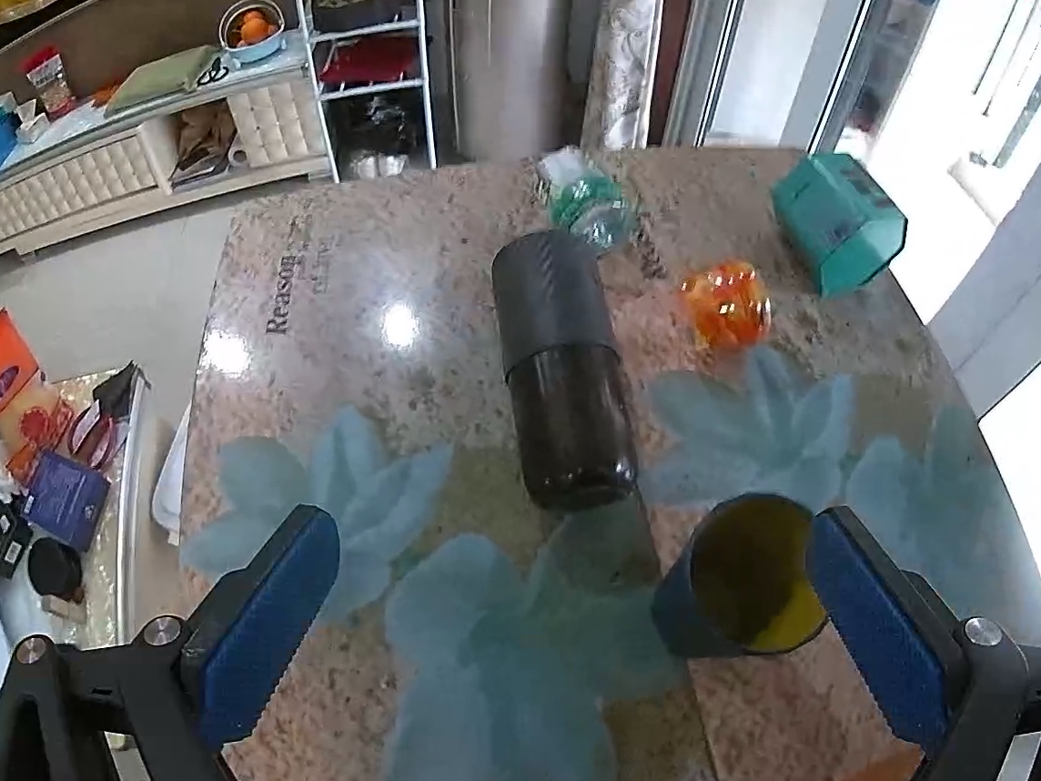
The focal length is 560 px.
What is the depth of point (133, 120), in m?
1.20
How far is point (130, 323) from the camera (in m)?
1.27
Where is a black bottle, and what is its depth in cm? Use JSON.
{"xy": [559, 351], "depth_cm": 33.4}
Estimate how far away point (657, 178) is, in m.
0.55
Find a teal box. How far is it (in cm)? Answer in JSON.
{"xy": [843, 224], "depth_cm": 41.5}
